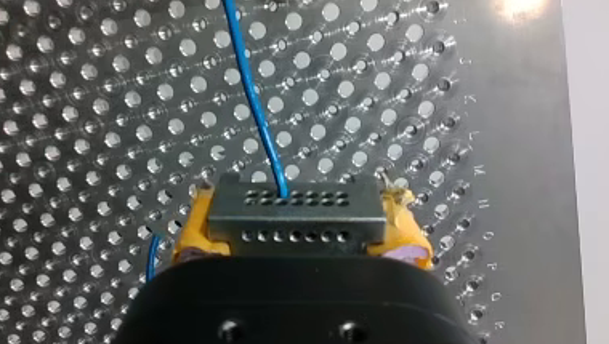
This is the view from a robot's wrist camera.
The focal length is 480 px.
The straight-line distance between the grey connector at (x=294, y=224) and the perforated table at (x=77, y=101) is 21.3 centimeters.
The straight-line distance between point (x=439, y=55) and point (x=483, y=244) is 11.3 centimeters.
The straight-line distance between point (x=468, y=231) and point (x=550, y=280) is 5.8 centimeters.
The distance between the lens and the perforated table at (x=77, y=101) is 28.0 centimeters.
In this image, the depth of the grey connector at (x=294, y=224) is roughly 12.1 centimeters.
The depth of point (x=439, y=55) is 25.6 centimeters.
